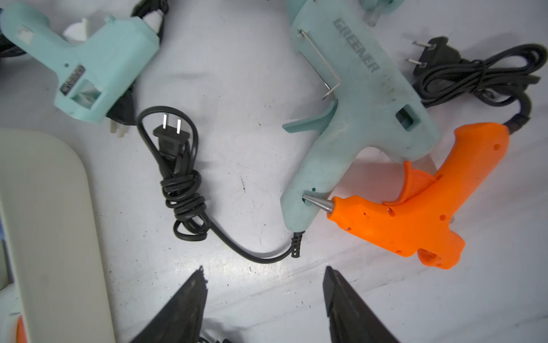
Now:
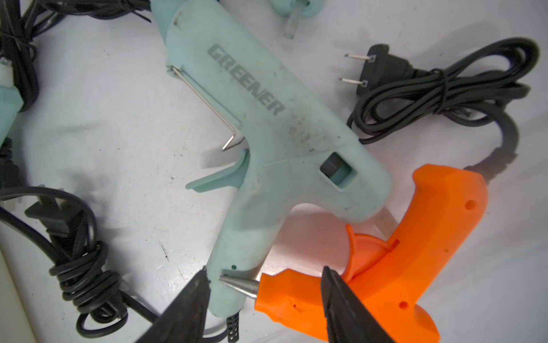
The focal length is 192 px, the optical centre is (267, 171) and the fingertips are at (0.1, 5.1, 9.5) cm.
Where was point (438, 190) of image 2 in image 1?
[475, 136]
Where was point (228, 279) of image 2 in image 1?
[309, 197]
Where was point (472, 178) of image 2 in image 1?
[501, 128]
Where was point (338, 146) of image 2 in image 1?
[411, 99]
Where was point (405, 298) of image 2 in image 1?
[444, 212]
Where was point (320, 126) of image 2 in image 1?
[401, 83]
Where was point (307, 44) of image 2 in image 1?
[382, 32]
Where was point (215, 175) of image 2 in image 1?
[307, 119]
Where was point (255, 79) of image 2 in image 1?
[363, 46]
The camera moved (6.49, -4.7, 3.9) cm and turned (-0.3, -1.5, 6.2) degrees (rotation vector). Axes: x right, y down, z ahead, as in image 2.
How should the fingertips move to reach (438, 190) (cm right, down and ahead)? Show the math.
Same point in image 1: (475, 136)
Lens distortion: small
Without the rotation = (475, 136) rotated by (0.3, 1.5, -6.2) degrees = (481, 111)
Shift in y = 111 - 190 = -79 px
Pixels from centre = 111 - 171 = -60 px
Depth = (focal length · move down - pixels from centre · move ahead) / shift = (192 · (-4.7) - (-60) · 3.9) / (-79) = (-902.4 - (-234)) / (-79) = -668.4 / (-79) = 8.5 cm
Right of the camera = (x - centre x) · depth / focal length = (438 - 267) · 8.5 / 192 = 7.6 cm
Down from the camera = (y - centre y) · depth / focal length = (190 - 171) · 8.5 / 192 = 0.8 cm
From the fingertips = (right, down, depth) - fingertips = (7.6, 0.8, 8.5) - (0.1, 5.1, 9.5) = (7.5, -4.3, -1.0) cm
Between the fingers? no
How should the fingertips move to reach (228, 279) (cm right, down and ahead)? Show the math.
Same point in image 1: (309, 197)
Lens distortion: small
Without the rotation = (309, 197) rotated by (0.3, 1.5, -6.2) degrees = (317, 191)
Shift in x = 317 - 228 = 89 px
Pixels from centre = 317 - 267 = 50 px
Depth = (focal length · move right - pixels from centre · move ahead) / shift = (192 · 6.49 - 50 · 3.9) / 89 = (1246.08 - 195) / 89 = 1051.08 / 89 = 11.8 cm
Right of the camera ≈ -2.4 cm
Down from the camera ≈ 6.1 cm
From the fingertips = (right, down, depth) - fingertips = (-2.4, 6.1, 11.8) - (0.1, 5.1, 9.5) = (-2.5, 1.0, 2.3) cm
Between the fingers? no
